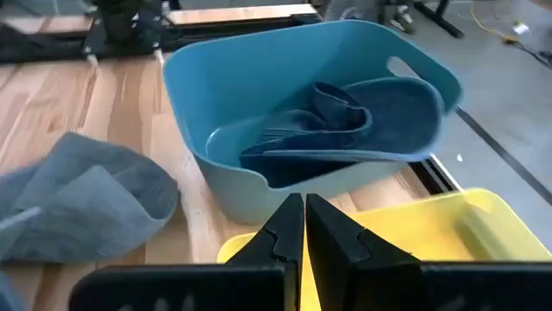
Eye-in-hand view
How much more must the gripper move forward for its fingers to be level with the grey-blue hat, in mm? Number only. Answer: 79
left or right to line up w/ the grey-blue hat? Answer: left
